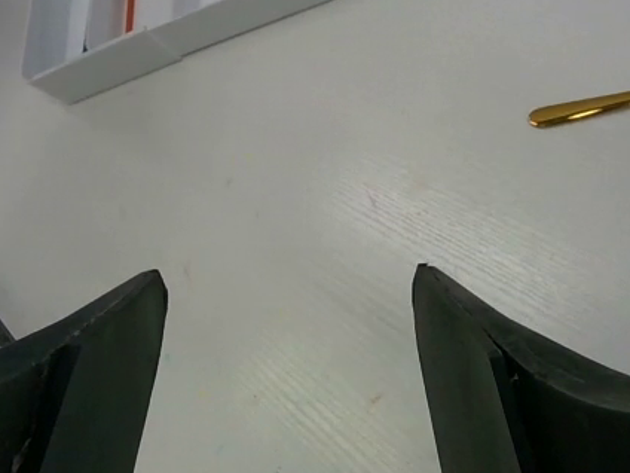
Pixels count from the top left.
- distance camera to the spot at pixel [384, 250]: 12.8 inches
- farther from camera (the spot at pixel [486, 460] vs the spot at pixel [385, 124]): the spot at pixel [385, 124]
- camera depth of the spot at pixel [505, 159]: 12.0 inches
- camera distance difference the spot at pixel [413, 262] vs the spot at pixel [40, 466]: 9.2 inches
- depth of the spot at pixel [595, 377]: 3.2 inches
